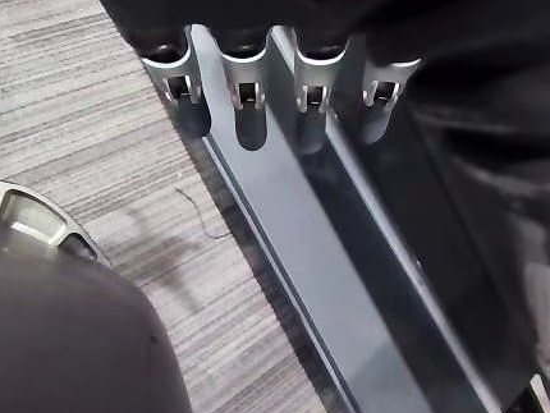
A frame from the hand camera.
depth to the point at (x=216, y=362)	56.8 centimeters
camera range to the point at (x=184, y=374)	55.0 centimeters
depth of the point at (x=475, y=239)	62.2 centimeters
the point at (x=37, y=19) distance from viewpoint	57.4 centimeters
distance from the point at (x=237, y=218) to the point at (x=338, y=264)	18.6 centimeters
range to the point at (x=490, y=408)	55.4 centimeters
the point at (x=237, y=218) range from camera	62.2 centimeters
